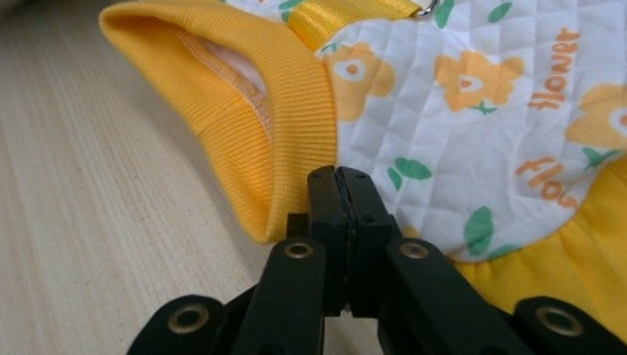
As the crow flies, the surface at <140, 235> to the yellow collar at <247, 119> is 6.3 cm.
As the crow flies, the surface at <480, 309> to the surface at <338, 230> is 3.0 cm.
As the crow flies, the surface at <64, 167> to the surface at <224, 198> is 7.8 cm.
